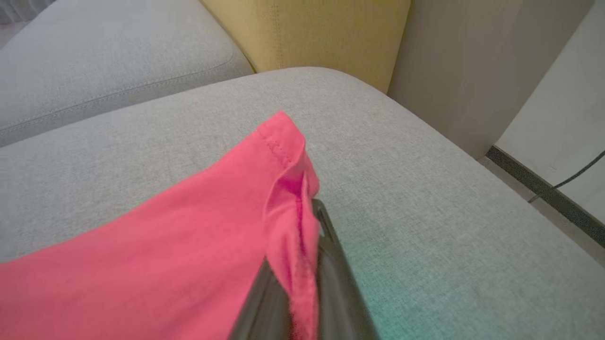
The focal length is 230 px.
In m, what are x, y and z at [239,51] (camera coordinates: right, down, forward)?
(-0.128, -0.279, 0.468)

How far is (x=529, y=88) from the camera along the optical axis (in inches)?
19.35

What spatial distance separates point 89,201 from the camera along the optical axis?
6.46 inches

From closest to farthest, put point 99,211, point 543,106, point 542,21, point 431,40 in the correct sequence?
point 99,211 → point 542,21 → point 431,40 → point 543,106

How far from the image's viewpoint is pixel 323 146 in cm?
20.4

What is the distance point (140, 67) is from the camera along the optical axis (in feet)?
1.25

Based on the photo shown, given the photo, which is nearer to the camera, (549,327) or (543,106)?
(549,327)

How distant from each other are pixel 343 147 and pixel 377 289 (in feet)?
0.39

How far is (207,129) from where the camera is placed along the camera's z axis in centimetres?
22.0

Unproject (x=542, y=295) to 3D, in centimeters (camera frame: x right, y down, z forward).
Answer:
(13.9, 6.2, 12.7)

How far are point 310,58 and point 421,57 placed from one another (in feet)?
0.80

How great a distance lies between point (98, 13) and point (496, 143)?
1.12 metres

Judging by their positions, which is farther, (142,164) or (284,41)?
(284,41)

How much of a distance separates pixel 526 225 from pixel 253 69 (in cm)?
49.2

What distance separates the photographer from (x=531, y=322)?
0.12 metres

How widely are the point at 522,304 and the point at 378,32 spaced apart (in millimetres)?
480

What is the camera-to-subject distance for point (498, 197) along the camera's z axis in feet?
0.58

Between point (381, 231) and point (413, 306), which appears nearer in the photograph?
point (413, 306)

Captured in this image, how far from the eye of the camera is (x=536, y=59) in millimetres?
419

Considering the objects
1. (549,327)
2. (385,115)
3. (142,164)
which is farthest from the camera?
(385,115)

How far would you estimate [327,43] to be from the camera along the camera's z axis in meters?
0.41

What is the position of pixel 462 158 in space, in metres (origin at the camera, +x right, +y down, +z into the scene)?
(0.144, -0.027, 0.208)

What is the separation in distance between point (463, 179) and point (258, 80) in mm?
257
